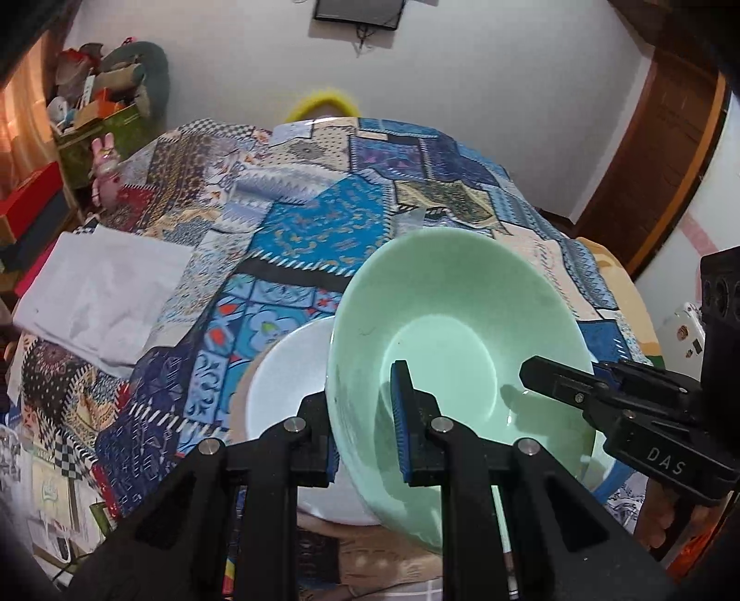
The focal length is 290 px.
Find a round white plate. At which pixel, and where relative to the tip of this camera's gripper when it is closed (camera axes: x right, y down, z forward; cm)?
(287,370), offset (-5.4, 1.2, 4.4)

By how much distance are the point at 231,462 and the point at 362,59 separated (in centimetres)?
155.9

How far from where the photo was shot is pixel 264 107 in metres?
1.141

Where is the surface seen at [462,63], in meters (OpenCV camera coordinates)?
(0.486, -1.253, 1.059)

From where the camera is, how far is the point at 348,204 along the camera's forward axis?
16.86 inches

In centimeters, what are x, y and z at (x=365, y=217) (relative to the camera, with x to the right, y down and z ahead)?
(-0.8, -12.1, 40.7)

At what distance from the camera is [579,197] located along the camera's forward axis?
1.854m

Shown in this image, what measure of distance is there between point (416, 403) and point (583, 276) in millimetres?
517

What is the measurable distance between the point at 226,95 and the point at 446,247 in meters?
1.556

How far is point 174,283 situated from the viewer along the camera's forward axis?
15.53 inches

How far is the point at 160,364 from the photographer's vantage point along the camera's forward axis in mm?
200

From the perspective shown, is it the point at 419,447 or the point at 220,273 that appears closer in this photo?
the point at 419,447

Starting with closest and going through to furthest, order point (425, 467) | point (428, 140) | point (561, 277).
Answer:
1. point (425, 467)
2. point (561, 277)
3. point (428, 140)

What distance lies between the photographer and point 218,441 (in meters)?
0.065

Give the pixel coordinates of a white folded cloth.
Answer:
[107, 296]

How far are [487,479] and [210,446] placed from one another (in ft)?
0.240

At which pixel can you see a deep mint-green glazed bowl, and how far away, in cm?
[453,352], 14.4 cm

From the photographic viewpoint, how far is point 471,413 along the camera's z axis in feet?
0.437

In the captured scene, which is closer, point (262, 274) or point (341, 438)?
point (341, 438)

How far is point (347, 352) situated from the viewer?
0.104 meters
